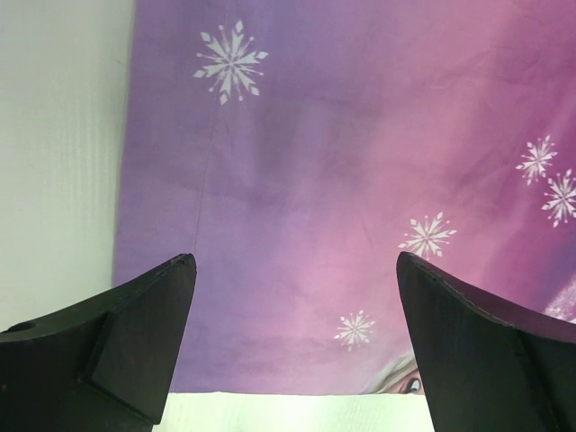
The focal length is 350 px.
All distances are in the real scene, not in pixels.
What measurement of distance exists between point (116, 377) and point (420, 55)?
22.7 cm

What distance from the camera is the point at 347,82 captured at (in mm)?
214

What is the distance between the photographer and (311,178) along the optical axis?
0.231 m

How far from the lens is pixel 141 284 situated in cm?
10.6

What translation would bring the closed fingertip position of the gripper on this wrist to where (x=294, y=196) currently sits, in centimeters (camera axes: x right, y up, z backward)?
(0.0, 3.2, -8.5)

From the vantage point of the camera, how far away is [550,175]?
263mm

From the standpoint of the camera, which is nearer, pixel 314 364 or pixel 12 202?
pixel 12 202

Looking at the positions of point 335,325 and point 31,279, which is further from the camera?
point 335,325

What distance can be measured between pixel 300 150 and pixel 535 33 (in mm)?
169

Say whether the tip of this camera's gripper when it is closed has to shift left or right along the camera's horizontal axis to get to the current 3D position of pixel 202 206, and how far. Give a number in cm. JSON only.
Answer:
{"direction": "left", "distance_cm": 5.9}

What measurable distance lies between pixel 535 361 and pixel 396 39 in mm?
200

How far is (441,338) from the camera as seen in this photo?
10.4 cm

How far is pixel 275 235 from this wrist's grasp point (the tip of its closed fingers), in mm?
93

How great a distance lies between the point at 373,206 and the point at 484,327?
0.559ft

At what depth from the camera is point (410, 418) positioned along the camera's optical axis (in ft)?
1.109

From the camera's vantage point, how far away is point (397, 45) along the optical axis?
211 millimetres

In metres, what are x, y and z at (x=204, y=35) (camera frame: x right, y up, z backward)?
(-0.048, 0.100, -0.192)

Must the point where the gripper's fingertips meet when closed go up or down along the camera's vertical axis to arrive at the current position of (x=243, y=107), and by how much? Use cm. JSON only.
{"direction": "up", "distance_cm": 8.4}

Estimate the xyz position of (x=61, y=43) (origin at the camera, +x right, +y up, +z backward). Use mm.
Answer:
(-121, 91, -182)

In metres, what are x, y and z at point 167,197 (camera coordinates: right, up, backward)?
(-0.078, 0.012, -0.219)

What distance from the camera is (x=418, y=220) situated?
0.838 feet

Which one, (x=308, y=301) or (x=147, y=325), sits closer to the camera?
(x=147, y=325)

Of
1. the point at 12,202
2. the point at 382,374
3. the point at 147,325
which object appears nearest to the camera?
the point at 147,325

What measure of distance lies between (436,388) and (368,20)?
0.193 meters

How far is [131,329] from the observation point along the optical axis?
0.094 meters

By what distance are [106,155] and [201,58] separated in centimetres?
7.9

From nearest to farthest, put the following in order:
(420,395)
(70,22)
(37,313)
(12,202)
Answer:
(70,22) < (12,202) < (37,313) < (420,395)
